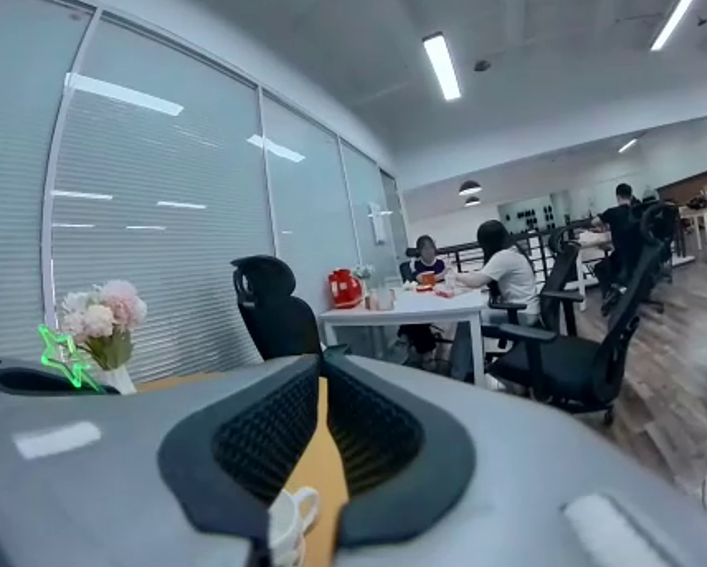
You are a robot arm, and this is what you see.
**Question:** How far does pixel (296, 32) lie from the point of view of this shot?
**Answer:** 1.80 m.

**Question:** How far does pixel (284, 23) lie from the point of view of this shot?
**Answer:** 1.63 m.

**Question:** How far does pixel (370, 28) lie from the point of view of this shot?
**Answer:** 1.98 m.

